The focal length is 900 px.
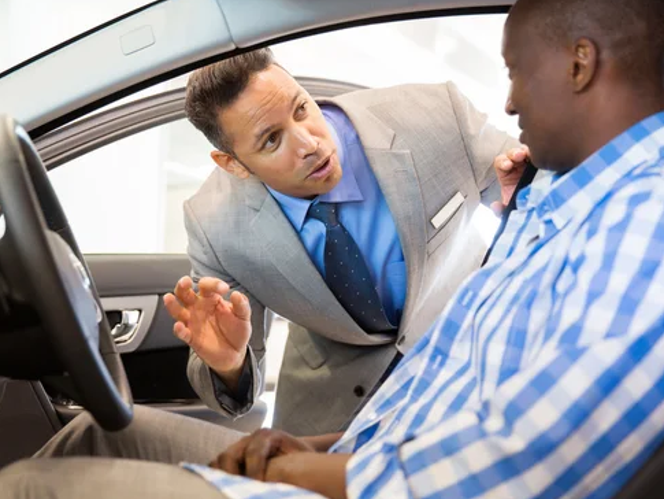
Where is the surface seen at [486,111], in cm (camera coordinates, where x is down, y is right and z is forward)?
(-30, 34, 197)

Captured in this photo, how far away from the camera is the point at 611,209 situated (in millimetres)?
1005

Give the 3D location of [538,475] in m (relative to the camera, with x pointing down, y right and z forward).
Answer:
(0.23, 0.21, 0.91)

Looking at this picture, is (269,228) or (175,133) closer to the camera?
(269,228)

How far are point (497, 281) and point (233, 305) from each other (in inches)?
23.4

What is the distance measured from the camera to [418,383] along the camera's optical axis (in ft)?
3.90

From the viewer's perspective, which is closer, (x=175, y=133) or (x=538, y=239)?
(x=538, y=239)

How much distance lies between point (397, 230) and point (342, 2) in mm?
534

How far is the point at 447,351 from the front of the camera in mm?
1176

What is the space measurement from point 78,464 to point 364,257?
0.96 metres

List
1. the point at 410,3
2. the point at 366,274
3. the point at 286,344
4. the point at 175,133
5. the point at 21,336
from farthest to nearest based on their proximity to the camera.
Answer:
1. the point at 175,133
2. the point at 286,344
3. the point at 366,274
4. the point at 410,3
5. the point at 21,336

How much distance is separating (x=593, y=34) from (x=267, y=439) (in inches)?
25.1

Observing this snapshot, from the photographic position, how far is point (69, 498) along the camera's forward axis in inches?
37.1

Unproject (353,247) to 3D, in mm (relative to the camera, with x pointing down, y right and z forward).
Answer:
(-4, 45, 1840)

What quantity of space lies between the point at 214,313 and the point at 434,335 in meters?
0.54

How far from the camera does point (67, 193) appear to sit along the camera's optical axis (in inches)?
230

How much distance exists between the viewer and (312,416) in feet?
6.59

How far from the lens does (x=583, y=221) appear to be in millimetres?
1049

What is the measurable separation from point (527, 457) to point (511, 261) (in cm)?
30

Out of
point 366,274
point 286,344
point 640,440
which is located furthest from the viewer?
point 286,344

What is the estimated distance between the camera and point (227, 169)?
1.93m

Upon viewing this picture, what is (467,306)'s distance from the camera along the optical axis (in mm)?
1171
